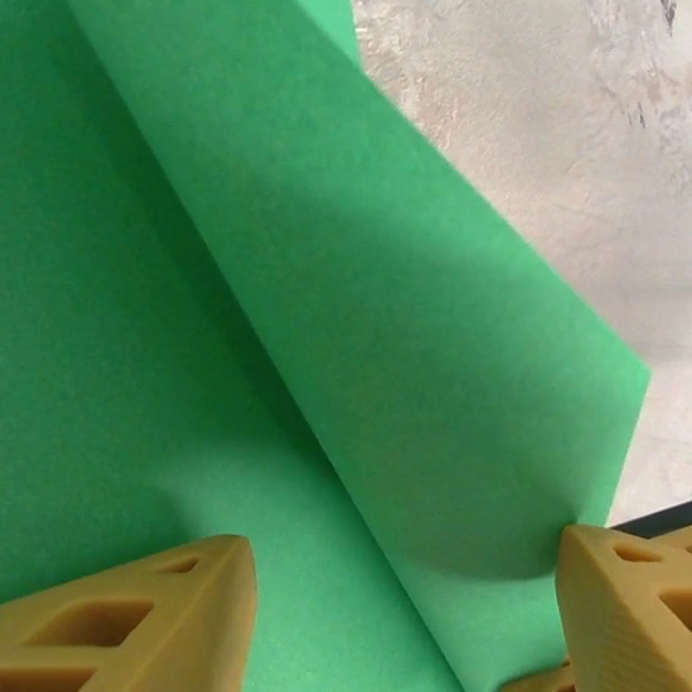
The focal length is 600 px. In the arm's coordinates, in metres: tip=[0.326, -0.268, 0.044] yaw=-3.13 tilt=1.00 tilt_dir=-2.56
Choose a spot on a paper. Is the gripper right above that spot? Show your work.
Paper: pixel (468, 397)
Where the gripper would land: (400, 554)
Gap right in the image ≈ -0.007 m, after correcting for the viewing angle (in raw pixels, the point is right of the landing spot)
Gap up in the image ≈ 0.026 m
Image right, in the arm's axes = (cos(yaw), sin(yaw)) = (cos(-3.13), sin(-3.13)) = (-1.000, -0.012)
Image up, in the arm's axes = (-sin(yaw), cos(yaw)) = (0.012, -1.000)
Move = gap right × image right + gap up × image up = -0.007 × (-1.000, -0.012) + 0.026 × (0.012, -1.000) = (0.007, -0.026) m
Goal = tip + move = (0.326, -0.268) + (0.007, -0.026) = (0.333, -0.294) m
Distance to move = √(0.007² + (-0.026)²) = 0.027 m
Lined up (within 0.02 m)? 0.027 ≥ 0.02, so no
